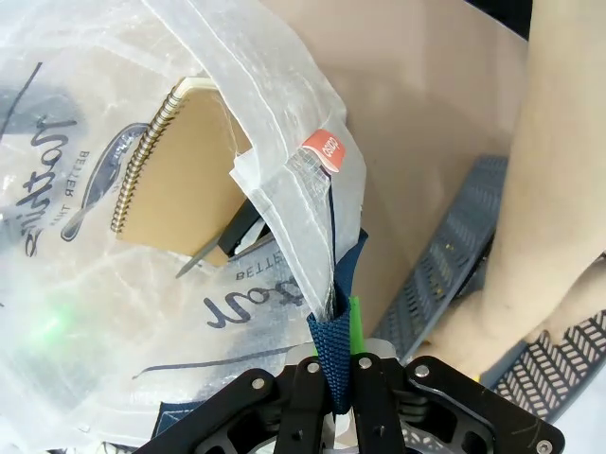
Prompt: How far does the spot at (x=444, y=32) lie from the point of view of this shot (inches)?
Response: 11.7 in

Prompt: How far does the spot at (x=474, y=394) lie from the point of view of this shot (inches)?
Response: 3.1 in

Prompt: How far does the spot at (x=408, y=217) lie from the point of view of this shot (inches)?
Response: 14.1 in

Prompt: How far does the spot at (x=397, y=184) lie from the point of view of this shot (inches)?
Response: 13.9 in

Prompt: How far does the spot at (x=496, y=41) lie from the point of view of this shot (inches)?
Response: 11.3 in

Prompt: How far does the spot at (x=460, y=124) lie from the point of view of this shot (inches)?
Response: 12.7 in

